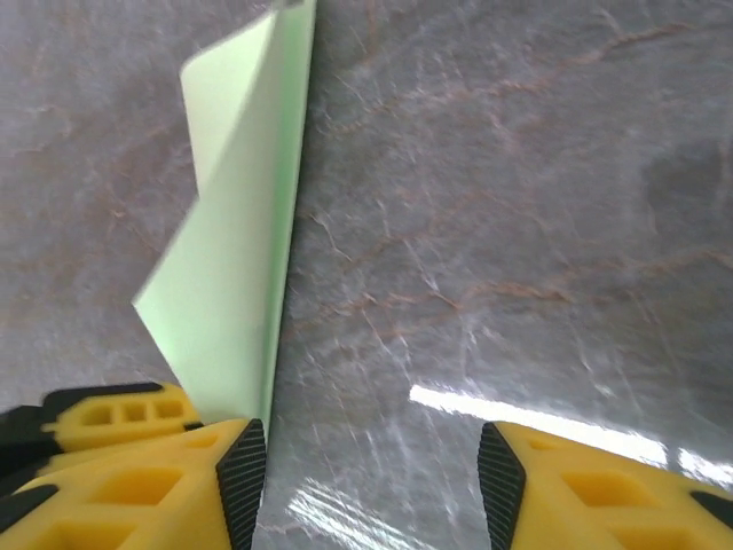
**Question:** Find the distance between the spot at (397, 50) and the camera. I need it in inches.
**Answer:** about 5.3 inches

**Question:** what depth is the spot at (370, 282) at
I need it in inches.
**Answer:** about 6.0 inches

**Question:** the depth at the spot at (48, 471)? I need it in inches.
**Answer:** about 5.2 inches

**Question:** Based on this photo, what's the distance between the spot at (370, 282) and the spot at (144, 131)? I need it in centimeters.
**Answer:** about 14.7 centimeters

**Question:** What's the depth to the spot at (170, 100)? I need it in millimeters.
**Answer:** about 202 millimeters

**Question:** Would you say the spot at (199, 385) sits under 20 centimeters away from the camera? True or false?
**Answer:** true

